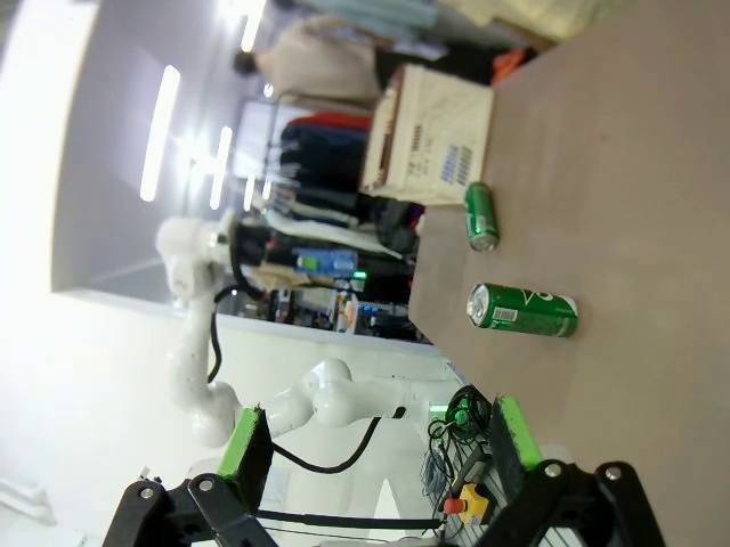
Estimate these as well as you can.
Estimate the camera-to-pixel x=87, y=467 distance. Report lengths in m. The camera is 1.703 m from pixel x=87, y=467.
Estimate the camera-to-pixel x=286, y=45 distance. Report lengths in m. The camera is 2.242 m from pixel x=286, y=45.
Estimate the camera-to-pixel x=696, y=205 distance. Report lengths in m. The camera is 0.288 m from pixel x=696, y=205.
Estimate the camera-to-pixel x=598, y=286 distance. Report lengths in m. The camera is 0.424 m from pixel x=598, y=286.
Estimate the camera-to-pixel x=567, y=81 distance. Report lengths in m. The camera is 0.518 m from pixel x=567, y=81.
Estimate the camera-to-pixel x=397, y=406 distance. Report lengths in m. The camera is 0.996 m from pixel x=397, y=406.
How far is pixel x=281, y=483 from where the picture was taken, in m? It's roughly 1.735 m from the lens.
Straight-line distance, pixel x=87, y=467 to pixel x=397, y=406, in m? They're about 1.875 m apart.
